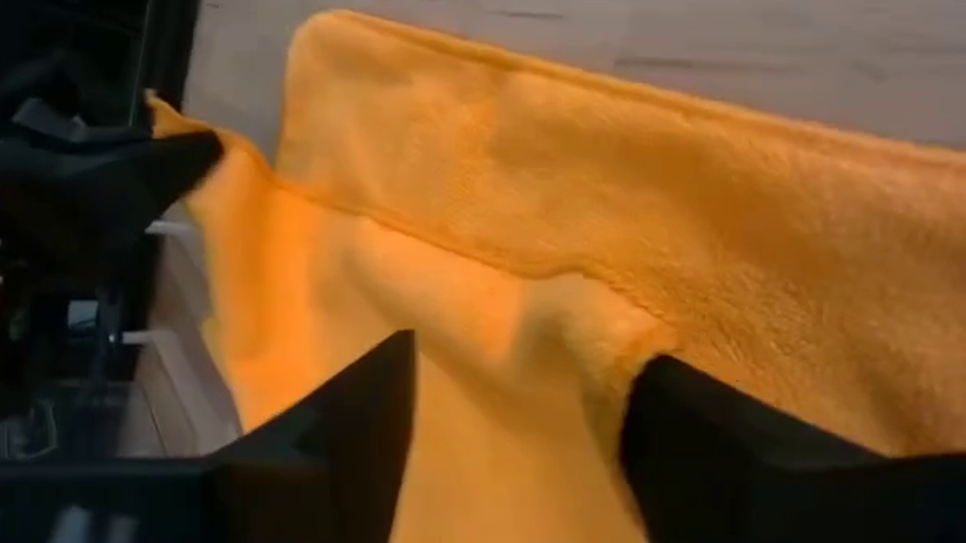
Question: What's the planar correction from the current tool axis to the orange towel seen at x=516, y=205, in mm?
Answer: That's 5 millimeters to the right and 17 millimeters up.

Question: camera to the orange towel distance pls
(in mm)
Answer: The camera is 155 millimeters from the orange towel.

